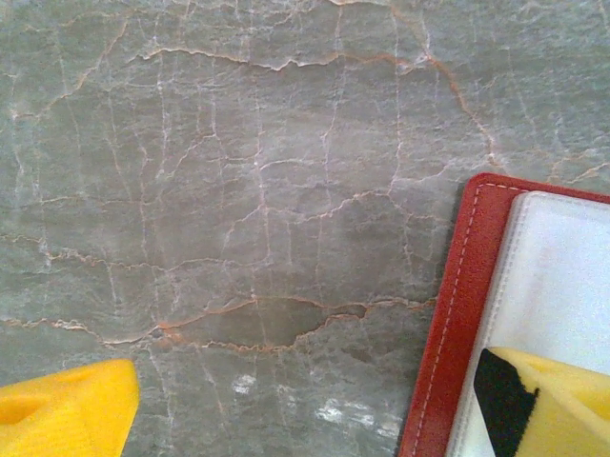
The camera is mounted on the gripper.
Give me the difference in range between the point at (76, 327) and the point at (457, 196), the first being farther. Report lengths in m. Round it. 0.03 m
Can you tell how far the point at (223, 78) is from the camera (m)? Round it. 0.13 m
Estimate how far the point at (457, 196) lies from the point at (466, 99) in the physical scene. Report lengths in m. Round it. 0.03 m
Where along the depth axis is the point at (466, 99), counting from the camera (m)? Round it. 0.11 m
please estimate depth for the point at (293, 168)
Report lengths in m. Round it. 0.12 m
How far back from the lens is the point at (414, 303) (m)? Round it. 0.12 m
